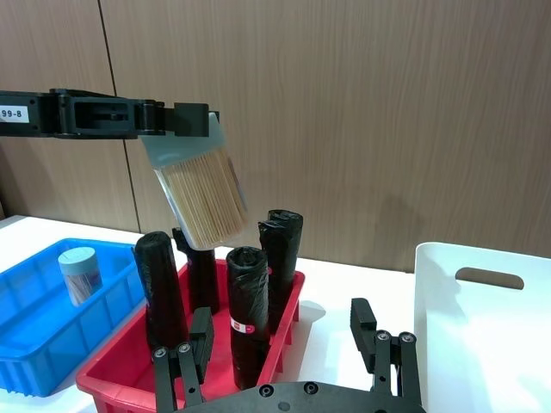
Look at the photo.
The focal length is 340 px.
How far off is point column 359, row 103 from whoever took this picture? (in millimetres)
About 530 mm.
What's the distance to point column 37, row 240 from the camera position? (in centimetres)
About 74.0 cm.
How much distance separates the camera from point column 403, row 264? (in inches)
About 23.7 in.
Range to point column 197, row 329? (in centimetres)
About 14.5 cm.
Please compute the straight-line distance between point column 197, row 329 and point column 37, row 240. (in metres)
About 0.771 m.
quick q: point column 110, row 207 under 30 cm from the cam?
No.
